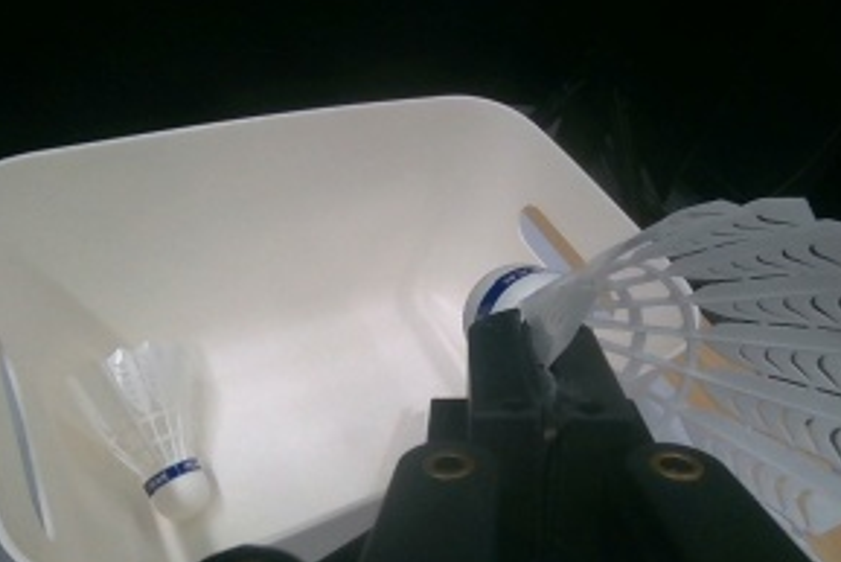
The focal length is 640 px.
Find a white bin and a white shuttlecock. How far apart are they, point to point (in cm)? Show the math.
White bin: pixel (280, 240), depth ≈ 34.0 cm
White shuttlecock: pixel (135, 400), depth ≈ 29.1 cm
Difference in the image plane ≈ 9.7 cm
Depth difference = 34.0 − 29.1 = 4.9 cm
Distance = √(difference in the image plane² + depth difference²) = √(9.7² + 4.9²) = 10.9 cm
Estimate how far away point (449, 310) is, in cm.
41.9
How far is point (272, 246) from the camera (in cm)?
33.9
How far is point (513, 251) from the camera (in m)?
0.368
